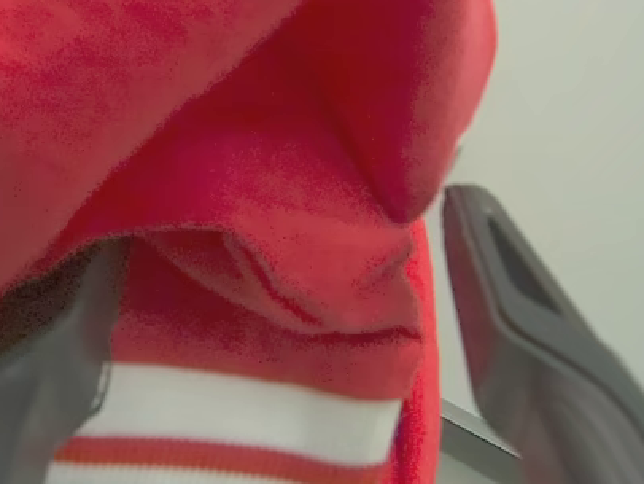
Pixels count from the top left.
What's the depth of the point at 328,293 in this frame?
A) 94 mm
B) 67 mm
A) 94 mm
Tell me the distance between the camera and the point at 205,333.
A) 182 mm
B) 314 mm
C) 106 mm
D) 541 mm
C) 106 mm
Between the point at 328,293 and the point at 350,156, how far is it?
A) 32 mm
B) 16 mm
B) 16 mm
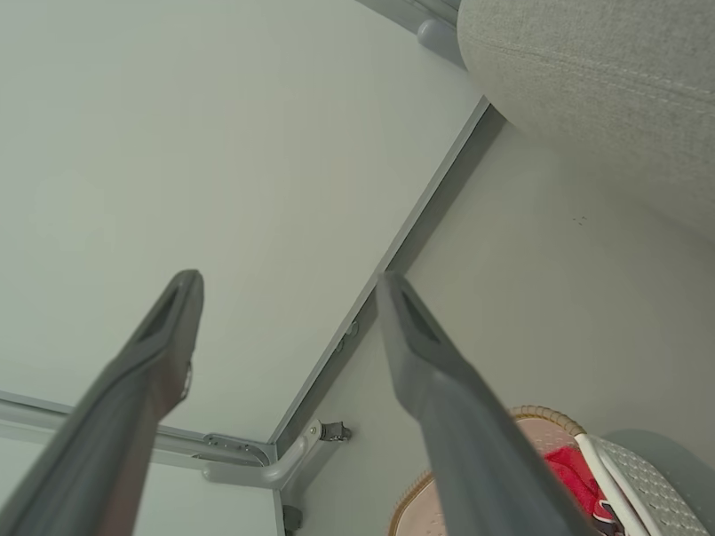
What's the depth of the point at 258,139 in this frame?
A) 696 mm
B) 280 mm
C) 442 mm
D) 178 mm
A) 696 mm
Tell me the distance between the camera and the point at 236,0.
A) 938 mm
B) 368 mm
C) 588 mm
D) 1497 mm
C) 588 mm
Between the point at 236,0 and the point at 258,139, how far is it?
A) 884 mm
B) 427 mm
C) 206 mm
C) 206 mm
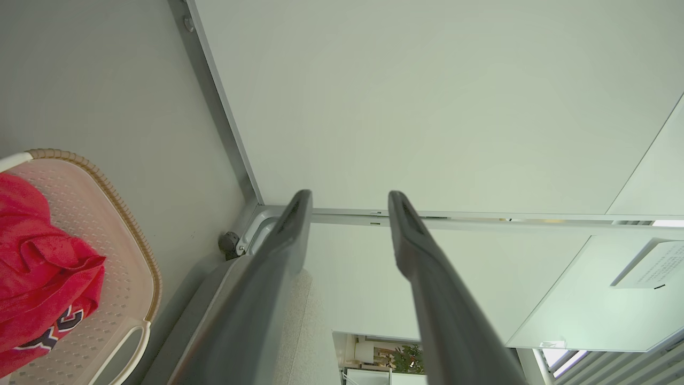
What's the depth of the point at 352,302 in this frame?
A) 701 mm
B) 1323 mm
B) 1323 mm
Tell me the distance between the camera and the point at 372,136.
A) 339 mm
B) 727 mm
B) 727 mm
Between the point at 289,343 and the point at 372,136, how far is it?
A) 539 mm
B) 930 mm
A) 539 mm
